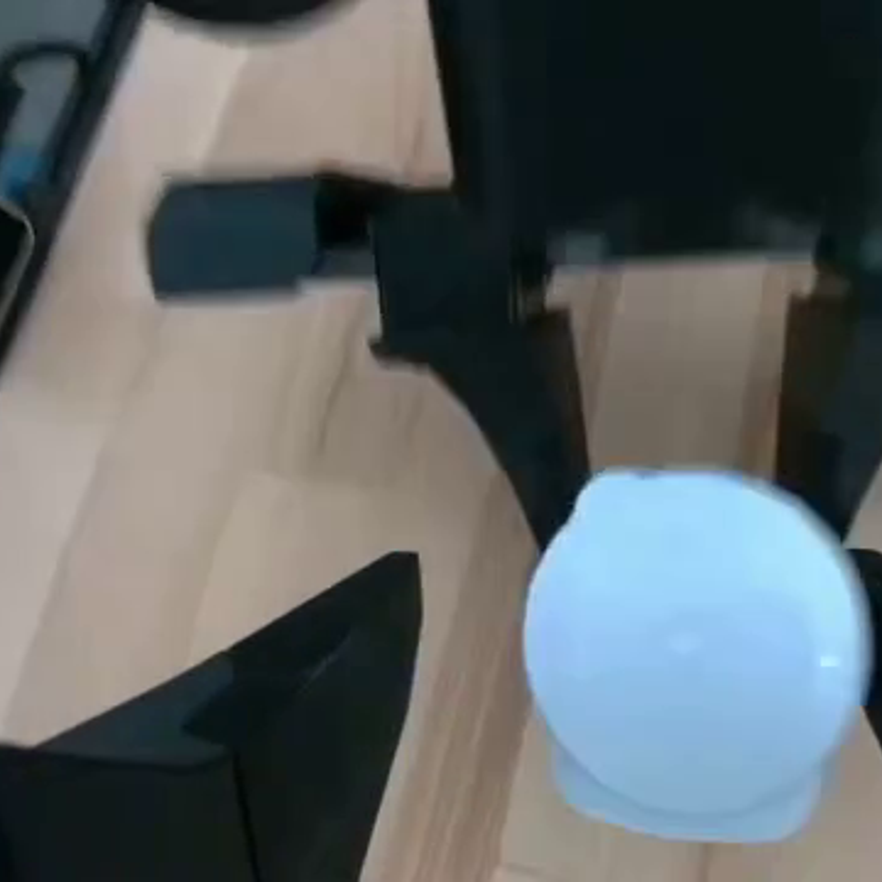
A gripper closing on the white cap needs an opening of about 4 centimetres.
